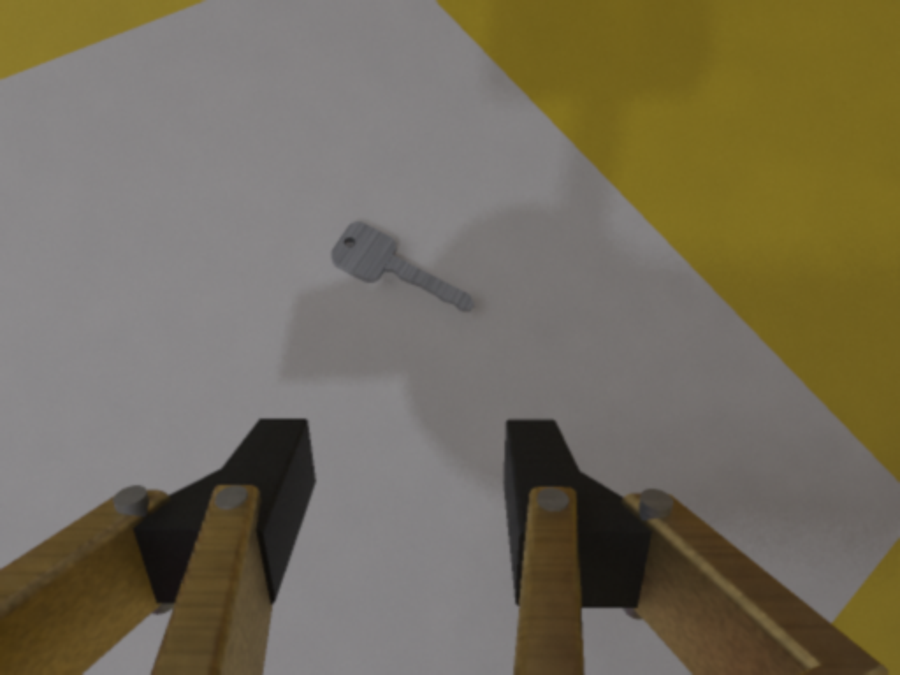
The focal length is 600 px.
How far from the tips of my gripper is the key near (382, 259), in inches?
3.9 inches.
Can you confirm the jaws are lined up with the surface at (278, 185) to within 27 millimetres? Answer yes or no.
No.
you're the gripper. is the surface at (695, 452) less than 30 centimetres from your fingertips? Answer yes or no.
Yes.
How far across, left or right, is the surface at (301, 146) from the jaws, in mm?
Left by 47 millimetres.
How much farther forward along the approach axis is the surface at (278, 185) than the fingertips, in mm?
115 millimetres.
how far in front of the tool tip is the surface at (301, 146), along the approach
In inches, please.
5.1 inches.
